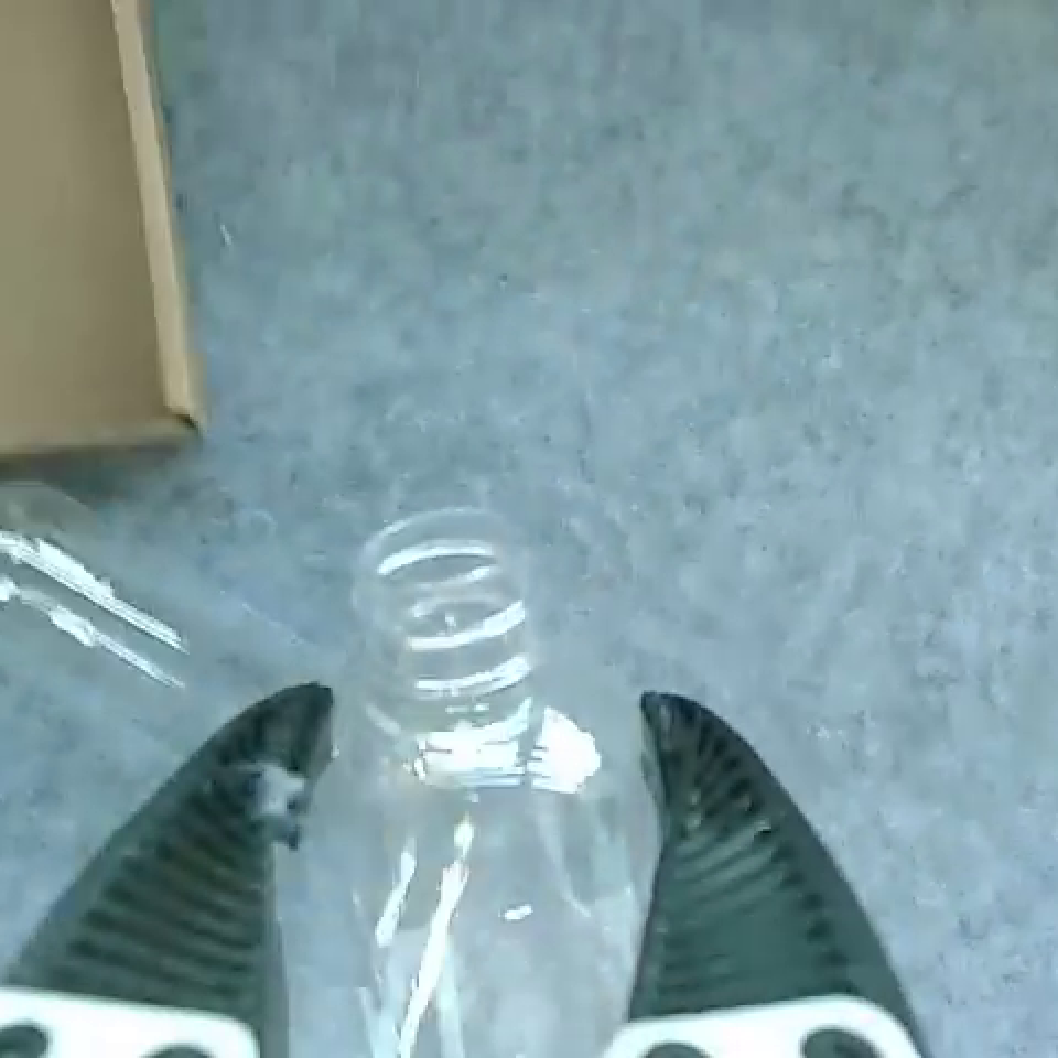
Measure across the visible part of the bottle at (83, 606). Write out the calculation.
Actual size ≈ 4.0 cm
Opposite edges: (39, 682), (119, 547)
Size in pixels = √((119 - 39)² + (682 - 547)²) = 157 px
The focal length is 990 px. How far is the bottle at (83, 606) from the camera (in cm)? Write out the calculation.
Depth = focal length · actual size / size in pixels = 990 · 4.0 / 157 = 25.2 cm
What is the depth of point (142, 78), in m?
0.22
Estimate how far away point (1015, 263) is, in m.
0.31
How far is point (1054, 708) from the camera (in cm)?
30.6
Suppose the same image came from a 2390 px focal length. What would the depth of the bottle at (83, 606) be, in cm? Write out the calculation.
Depth = focal length · actual size / size in pixels = 2390 · 4.0 / 157 = 60.9 cm
